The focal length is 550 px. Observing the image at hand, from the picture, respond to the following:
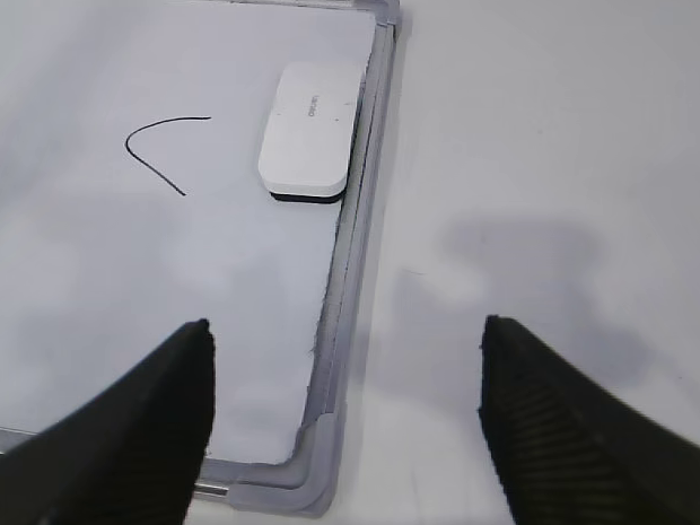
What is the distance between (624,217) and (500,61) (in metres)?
0.189

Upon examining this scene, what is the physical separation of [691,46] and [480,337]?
14.90 inches

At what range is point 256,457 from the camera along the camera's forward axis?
29.8cm

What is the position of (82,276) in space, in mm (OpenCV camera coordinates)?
(-175, 9, 367)

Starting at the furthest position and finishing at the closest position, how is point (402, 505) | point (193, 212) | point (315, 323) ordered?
point (193, 212) → point (315, 323) → point (402, 505)

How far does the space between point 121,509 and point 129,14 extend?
0.562m

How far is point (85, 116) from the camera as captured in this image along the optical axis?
1.481ft

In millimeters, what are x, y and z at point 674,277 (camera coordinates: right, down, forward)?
(215, 10, 371)

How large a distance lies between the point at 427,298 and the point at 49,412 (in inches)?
9.14

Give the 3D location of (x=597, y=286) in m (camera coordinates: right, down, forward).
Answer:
(0.163, 0.015, 0.368)

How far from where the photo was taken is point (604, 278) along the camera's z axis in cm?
37.1

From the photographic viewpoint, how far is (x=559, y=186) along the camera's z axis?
0.416 m

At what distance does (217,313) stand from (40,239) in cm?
14.2

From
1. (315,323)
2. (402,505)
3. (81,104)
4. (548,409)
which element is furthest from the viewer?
(81,104)

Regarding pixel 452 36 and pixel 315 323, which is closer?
pixel 315 323

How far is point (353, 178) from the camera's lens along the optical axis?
16.25 inches

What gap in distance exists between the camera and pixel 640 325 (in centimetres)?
35.2

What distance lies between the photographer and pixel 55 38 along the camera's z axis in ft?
1.673

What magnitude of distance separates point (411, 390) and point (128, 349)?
17.2 centimetres

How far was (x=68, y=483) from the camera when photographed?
0.068 meters

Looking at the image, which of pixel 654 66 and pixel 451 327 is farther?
pixel 654 66

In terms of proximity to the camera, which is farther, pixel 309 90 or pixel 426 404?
pixel 309 90

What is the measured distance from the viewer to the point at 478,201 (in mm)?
408
